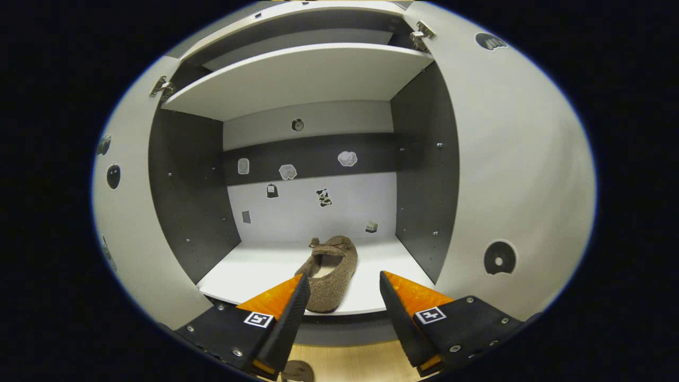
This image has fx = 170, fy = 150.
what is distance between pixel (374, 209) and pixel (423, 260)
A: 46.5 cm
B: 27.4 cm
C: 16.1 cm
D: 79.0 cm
B
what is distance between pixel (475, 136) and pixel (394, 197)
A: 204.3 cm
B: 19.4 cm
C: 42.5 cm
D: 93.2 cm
C
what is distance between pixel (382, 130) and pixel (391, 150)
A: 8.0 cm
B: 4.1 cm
A
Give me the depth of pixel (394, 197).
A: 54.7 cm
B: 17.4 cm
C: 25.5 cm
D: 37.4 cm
A
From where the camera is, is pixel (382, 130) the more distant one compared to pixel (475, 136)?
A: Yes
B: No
A
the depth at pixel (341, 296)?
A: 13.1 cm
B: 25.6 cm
B
